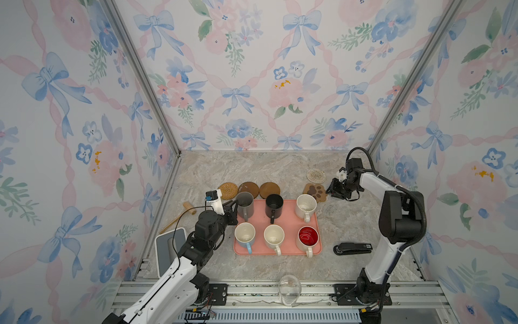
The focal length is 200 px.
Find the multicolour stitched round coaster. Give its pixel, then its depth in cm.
(316, 175), 111.0 cm
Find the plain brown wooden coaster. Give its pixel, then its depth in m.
(265, 189), 1.050 m
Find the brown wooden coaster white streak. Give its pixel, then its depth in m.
(249, 187), 1.058 m
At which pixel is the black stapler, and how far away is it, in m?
(343, 248), 0.820 m
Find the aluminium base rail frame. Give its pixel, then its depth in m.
(256, 303), 0.743 m
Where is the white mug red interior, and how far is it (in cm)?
(308, 236), 87.4 cm
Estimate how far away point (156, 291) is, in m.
0.478
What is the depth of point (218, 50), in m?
0.834
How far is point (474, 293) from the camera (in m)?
0.653
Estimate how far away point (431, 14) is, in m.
0.745
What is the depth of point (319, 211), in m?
0.982
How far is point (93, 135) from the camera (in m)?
0.628
